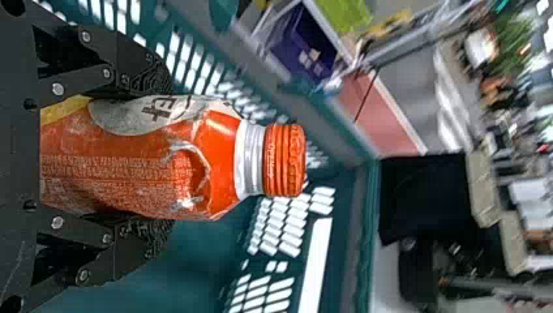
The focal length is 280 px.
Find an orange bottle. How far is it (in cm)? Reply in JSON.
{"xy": [159, 157], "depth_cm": 12.7}
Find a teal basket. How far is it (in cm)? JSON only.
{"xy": [275, 260], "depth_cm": 40.7}
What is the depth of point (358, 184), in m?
0.37
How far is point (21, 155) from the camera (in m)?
0.08
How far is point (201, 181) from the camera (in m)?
0.13
